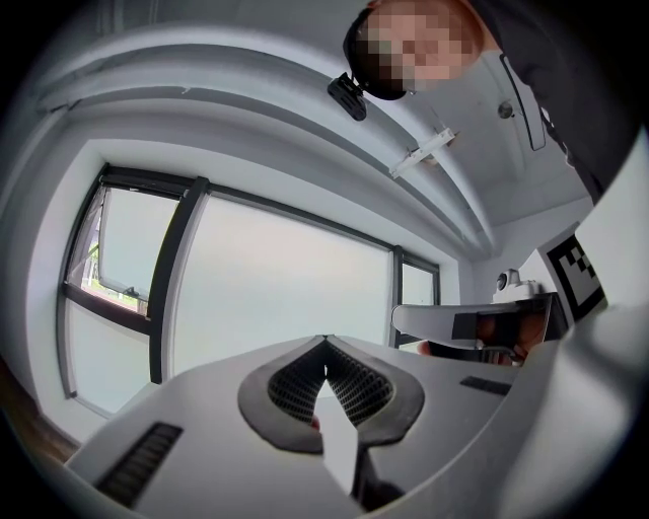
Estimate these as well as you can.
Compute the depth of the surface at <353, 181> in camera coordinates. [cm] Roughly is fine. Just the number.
88

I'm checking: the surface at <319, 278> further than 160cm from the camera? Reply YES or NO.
NO

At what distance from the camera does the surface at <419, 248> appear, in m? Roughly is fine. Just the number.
1.36

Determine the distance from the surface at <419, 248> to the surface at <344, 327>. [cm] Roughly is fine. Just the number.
104

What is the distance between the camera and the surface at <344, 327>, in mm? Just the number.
1081

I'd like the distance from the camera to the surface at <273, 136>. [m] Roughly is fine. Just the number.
0.67

